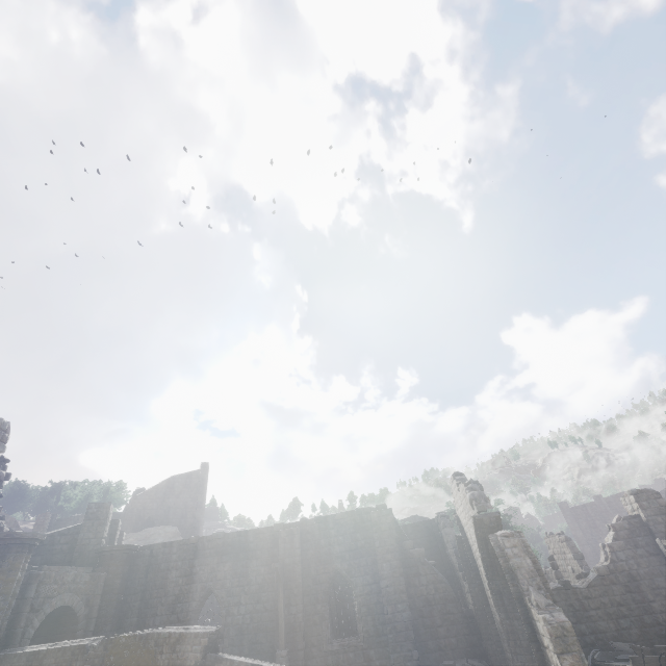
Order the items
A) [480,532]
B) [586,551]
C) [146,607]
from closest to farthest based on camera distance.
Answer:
[480,532] → [146,607] → [586,551]

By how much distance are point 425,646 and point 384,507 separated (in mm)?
6258

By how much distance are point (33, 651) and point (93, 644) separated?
2.87 meters

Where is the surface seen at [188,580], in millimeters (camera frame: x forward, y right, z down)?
(19609, -8487, 14554)

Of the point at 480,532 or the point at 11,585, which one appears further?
the point at 11,585

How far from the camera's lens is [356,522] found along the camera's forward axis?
1975 centimetres

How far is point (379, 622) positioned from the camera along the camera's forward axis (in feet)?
55.8

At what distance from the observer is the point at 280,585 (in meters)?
17.7

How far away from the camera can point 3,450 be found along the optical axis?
15.0m

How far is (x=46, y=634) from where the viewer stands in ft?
55.5

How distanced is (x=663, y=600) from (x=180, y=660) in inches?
832

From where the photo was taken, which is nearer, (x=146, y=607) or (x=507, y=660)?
(x=507, y=660)

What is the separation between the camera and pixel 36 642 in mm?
16812

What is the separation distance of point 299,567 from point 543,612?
46.3ft

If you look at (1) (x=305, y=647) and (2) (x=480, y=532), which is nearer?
(2) (x=480, y=532)

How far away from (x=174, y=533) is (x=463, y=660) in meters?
41.2

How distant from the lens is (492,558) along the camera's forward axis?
39.3 ft

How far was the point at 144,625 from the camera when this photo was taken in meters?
18.7

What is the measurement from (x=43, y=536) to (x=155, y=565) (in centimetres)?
744

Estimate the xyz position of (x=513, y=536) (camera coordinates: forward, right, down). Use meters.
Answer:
(10.28, 5.57, 6.28)

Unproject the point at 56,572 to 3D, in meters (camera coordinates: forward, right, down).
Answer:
(16.39, -13.60, 11.81)

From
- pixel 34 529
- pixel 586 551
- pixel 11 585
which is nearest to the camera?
pixel 11 585

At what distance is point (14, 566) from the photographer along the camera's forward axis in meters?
14.2
